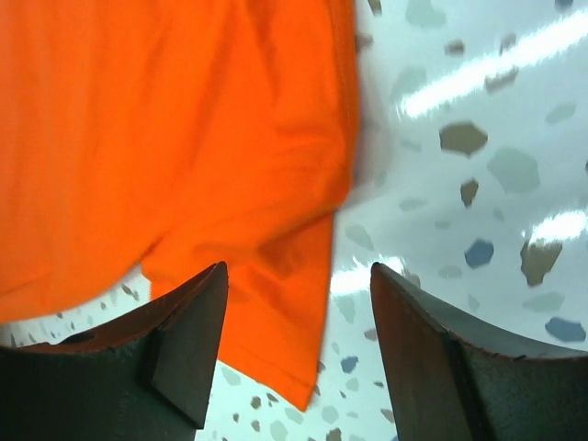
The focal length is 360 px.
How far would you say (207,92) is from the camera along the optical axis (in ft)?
0.77

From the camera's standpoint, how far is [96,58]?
0.28 meters

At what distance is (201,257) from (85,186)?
0.475 ft

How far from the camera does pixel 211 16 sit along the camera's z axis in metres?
0.22

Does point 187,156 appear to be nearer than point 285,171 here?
No

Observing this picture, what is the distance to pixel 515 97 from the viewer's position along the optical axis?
6.18 inches

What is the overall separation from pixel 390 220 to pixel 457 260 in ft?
0.13

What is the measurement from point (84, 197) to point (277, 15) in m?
0.23

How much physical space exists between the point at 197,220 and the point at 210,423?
0.19 meters

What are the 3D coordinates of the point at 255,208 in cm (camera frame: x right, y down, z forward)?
(-2.8, -1.1, 22.4)

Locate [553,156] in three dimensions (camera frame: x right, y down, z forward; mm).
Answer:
(110, -30, 155)

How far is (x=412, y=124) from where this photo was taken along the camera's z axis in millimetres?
181

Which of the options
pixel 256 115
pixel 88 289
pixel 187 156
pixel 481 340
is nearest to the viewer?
pixel 481 340

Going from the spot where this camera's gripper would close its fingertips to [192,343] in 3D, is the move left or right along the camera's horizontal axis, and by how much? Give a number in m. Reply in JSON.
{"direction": "left", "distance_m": 0.029}

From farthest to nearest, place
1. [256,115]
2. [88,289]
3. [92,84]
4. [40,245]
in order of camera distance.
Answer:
[40,245], [88,289], [92,84], [256,115]

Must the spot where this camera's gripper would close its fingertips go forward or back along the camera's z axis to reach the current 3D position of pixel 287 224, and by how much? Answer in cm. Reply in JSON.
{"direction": "forward", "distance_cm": 6.4}

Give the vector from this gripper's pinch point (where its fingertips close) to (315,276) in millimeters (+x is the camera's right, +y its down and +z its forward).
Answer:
(10, 13, 78)

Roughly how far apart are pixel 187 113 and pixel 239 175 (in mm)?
60

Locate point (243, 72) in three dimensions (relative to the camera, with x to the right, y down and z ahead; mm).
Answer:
(-35, -93, 218)

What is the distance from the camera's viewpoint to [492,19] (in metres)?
0.15

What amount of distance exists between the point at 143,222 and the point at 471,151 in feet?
0.79

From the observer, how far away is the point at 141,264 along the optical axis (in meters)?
0.30

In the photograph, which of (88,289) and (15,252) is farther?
(15,252)

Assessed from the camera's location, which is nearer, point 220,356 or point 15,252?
point 220,356

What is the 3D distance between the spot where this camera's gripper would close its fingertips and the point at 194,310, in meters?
0.06

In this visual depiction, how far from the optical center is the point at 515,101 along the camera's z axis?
0.516ft

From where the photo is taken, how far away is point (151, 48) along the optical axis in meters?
0.25
